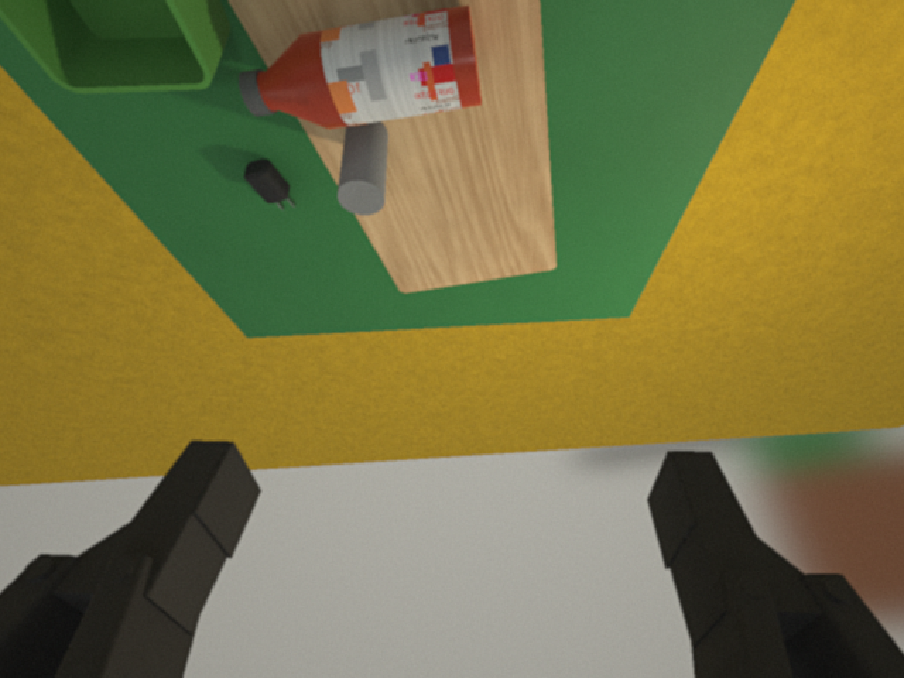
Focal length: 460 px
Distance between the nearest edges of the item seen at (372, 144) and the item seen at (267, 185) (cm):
8 centimeters
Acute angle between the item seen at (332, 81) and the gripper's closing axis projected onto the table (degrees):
7 deg
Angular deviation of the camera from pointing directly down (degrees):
61 deg
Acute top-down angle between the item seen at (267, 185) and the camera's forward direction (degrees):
17 deg
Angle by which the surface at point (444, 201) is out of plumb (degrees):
90 deg
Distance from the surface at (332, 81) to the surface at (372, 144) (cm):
7 centimeters
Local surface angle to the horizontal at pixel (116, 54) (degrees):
90 deg
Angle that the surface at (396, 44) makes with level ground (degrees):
58 deg
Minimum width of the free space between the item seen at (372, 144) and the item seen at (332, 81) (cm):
2 centimeters
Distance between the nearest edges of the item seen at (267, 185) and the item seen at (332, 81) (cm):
7 centimeters
